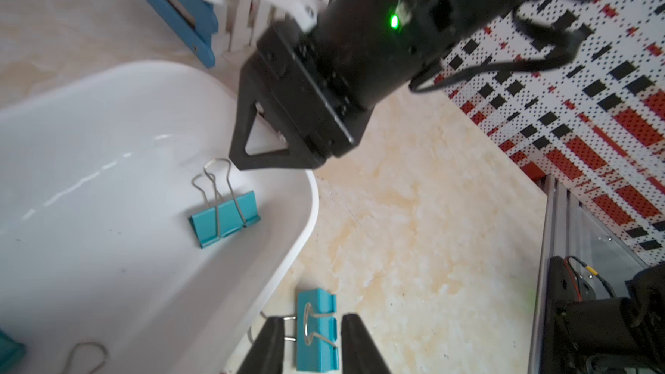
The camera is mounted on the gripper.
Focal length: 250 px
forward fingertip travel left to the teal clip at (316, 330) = 6 cm
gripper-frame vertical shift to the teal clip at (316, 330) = down by 8 cm
